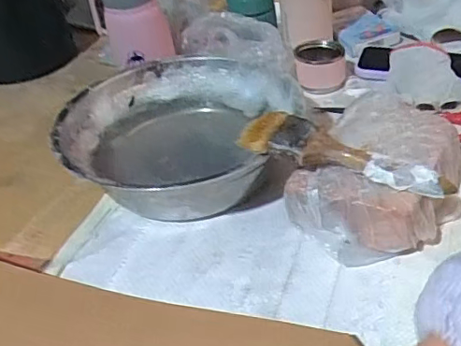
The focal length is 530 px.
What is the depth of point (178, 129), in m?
0.505
